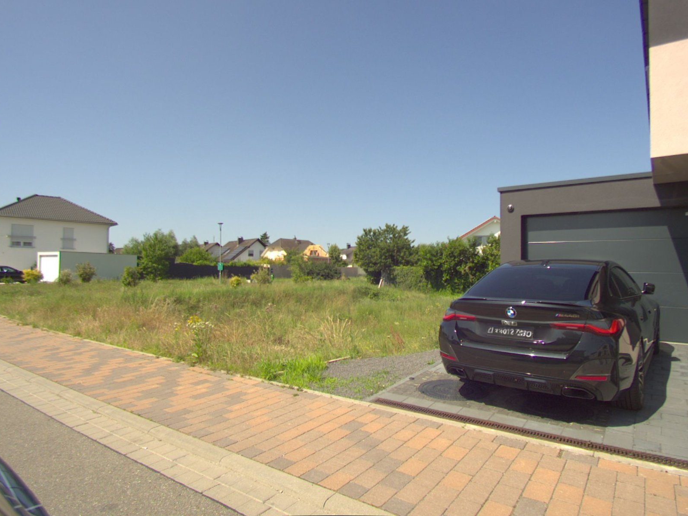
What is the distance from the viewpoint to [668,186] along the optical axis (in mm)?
7063

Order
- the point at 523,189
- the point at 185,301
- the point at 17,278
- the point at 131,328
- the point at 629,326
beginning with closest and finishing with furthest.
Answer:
the point at 629,326 < the point at 523,189 < the point at 131,328 < the point at 185,301 < the point at 17,278

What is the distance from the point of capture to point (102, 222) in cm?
4331

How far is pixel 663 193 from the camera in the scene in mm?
7091

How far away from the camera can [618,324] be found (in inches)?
145

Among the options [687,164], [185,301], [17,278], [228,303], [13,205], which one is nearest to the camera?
[687,164]

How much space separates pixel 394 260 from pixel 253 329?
30.3 meters

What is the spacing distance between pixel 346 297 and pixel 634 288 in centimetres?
2625

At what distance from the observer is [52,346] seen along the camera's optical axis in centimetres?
785

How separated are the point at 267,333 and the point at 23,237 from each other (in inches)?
1359

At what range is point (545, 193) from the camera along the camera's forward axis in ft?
26.7

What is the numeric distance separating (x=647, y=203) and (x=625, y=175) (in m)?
0.57

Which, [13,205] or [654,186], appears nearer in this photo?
[654,186]

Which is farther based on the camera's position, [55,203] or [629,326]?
[55,203]

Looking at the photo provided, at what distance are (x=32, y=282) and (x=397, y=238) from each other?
32.4 m

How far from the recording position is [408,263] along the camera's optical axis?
46464 mm

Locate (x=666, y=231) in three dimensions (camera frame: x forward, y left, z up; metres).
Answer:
(7.24, -5.40, 0.42)

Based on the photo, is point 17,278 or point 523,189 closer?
point 523,189

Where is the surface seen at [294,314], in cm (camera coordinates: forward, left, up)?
(2200, 255, -282)

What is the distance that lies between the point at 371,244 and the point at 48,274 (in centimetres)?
2994

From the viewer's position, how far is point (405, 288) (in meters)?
44.0

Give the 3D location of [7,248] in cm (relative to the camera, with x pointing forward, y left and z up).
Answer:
(3780, 2993, 78)

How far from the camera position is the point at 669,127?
5460mm
